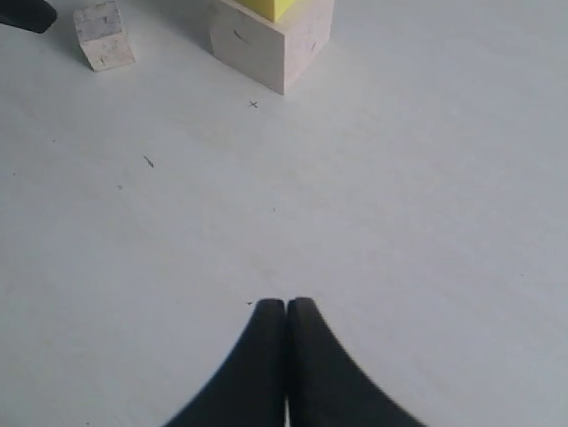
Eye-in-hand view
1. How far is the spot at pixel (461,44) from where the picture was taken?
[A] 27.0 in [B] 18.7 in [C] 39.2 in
B
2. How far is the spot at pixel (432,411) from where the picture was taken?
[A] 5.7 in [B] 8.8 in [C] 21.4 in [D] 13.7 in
D
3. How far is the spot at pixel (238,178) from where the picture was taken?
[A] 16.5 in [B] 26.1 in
A
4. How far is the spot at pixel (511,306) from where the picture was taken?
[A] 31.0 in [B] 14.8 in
B
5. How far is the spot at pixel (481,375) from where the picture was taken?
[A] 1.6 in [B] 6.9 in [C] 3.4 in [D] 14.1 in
D
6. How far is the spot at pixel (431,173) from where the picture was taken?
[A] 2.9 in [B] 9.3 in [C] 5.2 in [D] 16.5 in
D
